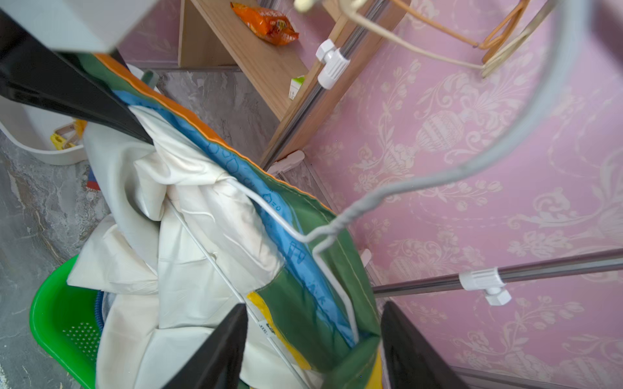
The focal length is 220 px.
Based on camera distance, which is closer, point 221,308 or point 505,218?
point 221,308

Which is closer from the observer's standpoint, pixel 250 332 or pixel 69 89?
pixel 69 89

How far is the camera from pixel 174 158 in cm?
13.0

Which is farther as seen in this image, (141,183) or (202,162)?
(141,183)

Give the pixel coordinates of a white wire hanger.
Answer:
(341, 224)

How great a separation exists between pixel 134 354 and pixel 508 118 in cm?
65.9

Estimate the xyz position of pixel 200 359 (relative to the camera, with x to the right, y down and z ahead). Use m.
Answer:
(-0.033, 0.046, 0.064)

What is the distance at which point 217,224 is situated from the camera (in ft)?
0.481

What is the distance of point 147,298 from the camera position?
0.861 ft

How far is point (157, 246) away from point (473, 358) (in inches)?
32.53

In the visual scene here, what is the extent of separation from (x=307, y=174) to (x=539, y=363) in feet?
2.414

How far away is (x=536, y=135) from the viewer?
1.286ft

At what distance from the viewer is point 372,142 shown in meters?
0.613

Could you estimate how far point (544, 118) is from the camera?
0.373 metres

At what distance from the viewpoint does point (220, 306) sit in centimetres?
24.3

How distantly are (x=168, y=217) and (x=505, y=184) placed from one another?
581mm

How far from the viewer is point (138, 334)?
9.74 inches

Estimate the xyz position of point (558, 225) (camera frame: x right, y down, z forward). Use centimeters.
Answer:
(46.5, 6.1, 41.0)
